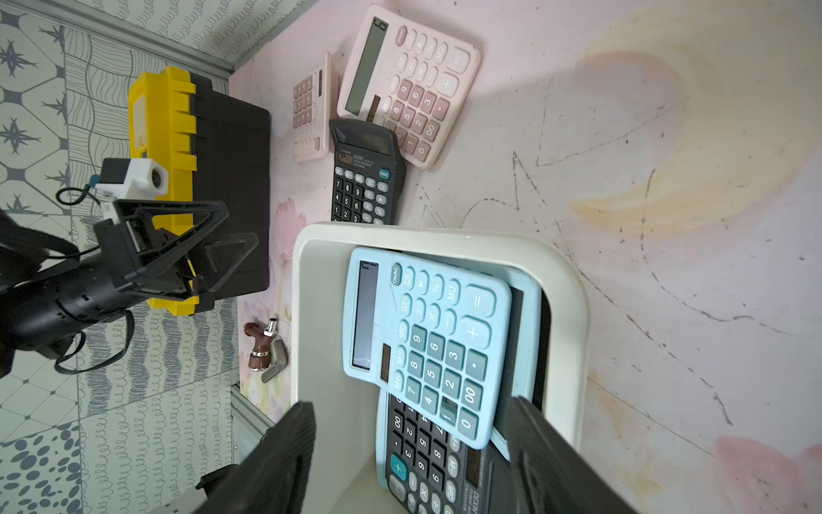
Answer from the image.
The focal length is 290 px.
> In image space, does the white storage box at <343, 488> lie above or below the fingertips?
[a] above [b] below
b
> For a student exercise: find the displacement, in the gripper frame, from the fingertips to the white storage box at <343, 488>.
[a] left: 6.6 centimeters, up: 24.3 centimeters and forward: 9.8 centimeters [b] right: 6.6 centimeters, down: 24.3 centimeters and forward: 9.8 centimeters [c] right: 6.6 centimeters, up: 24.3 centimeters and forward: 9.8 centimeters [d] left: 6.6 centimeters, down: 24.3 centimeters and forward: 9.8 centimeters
d
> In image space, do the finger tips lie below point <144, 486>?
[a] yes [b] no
b
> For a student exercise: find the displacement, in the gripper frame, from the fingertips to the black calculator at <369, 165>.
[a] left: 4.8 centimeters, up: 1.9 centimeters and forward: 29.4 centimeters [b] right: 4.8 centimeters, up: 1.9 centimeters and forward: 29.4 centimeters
a
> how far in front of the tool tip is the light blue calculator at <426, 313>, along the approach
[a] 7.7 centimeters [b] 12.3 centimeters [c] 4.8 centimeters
b
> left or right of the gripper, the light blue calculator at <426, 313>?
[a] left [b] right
b
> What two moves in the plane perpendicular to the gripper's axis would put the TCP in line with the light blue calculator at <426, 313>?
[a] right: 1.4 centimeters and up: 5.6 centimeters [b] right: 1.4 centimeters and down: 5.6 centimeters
b
